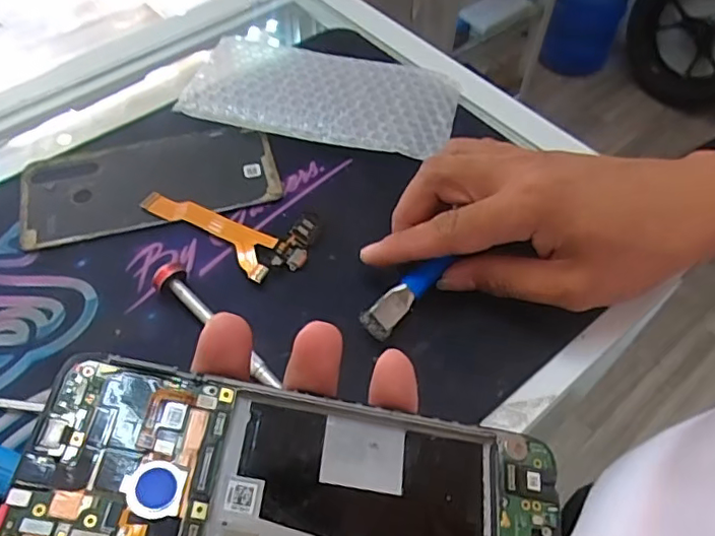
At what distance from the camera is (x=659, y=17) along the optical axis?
6.659ft

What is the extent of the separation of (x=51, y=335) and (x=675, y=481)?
0.317m

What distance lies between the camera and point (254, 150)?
0.384 meters

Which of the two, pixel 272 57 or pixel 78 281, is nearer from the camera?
pixel 78 281

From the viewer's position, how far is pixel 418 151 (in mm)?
370

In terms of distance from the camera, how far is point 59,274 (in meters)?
0.330

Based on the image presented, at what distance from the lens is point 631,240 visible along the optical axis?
10.35 inches

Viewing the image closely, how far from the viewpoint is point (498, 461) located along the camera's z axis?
18.7 centimetres

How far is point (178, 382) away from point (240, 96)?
0.881 feet

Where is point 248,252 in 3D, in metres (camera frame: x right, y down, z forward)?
(-0.062, -0.009, 0.333)

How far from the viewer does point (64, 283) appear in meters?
0.327

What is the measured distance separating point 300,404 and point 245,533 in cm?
3.9

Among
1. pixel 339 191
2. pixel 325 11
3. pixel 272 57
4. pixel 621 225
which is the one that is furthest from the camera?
pixel 325 11

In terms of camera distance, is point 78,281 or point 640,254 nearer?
point 640,254

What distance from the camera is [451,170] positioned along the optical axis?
0.296 meters

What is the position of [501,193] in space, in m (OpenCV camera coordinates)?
(0.068, -0.035, 0.277)

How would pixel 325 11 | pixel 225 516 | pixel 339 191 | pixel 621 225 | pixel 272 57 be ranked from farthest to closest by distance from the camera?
pixel 325 11 → pixel 272 57 → pixel 339 191 → pixel 621 225 → pixel 225 516

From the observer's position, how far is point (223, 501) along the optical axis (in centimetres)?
16.3

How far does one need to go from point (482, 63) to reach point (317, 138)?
1326 mm

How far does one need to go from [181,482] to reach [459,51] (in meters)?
1.338

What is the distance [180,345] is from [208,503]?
0.511 ft

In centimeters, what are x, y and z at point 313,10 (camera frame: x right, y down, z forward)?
(-3.8, -22.3, 51.0)

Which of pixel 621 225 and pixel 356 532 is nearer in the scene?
pixel 356 532
